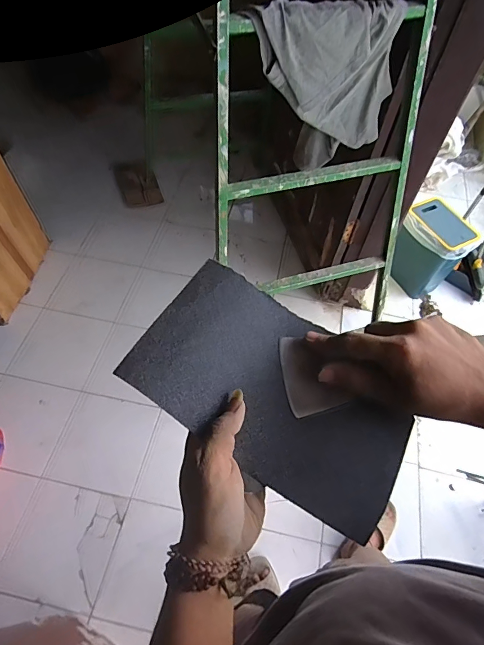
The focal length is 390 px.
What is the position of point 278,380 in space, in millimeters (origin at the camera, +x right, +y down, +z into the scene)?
(31, 49, 328)

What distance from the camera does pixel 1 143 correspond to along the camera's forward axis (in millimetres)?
2191

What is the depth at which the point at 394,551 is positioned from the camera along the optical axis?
118.6cm

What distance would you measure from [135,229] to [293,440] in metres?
1.713

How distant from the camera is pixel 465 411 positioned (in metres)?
0.281

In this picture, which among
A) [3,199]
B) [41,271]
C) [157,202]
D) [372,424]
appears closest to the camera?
[372,424]

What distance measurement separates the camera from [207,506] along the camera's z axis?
25.4 cm

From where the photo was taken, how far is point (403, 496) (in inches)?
48.40

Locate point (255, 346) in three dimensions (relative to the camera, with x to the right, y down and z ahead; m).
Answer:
(0.012, 0.021, 0.332)

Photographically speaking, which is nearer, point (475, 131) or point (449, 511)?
point (449, 511)

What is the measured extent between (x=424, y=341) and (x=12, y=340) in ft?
5.113

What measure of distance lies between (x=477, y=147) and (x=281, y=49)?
2074 millimetres

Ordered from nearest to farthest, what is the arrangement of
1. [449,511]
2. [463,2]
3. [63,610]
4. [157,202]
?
[463,2], [63,610], [449,511], [157,202]

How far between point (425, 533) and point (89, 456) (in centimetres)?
107.6

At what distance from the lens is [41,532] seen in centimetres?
114.5

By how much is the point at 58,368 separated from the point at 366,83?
1.285m

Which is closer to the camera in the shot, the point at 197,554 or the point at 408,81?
the point at 197,554

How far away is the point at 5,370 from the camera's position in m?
1.425

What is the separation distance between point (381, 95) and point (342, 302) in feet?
2.745

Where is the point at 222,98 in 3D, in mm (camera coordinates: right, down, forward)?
(-36, -424, 734)

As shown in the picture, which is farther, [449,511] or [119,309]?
[119,309]

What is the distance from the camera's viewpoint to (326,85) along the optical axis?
768mm

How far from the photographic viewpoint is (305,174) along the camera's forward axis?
0.890m
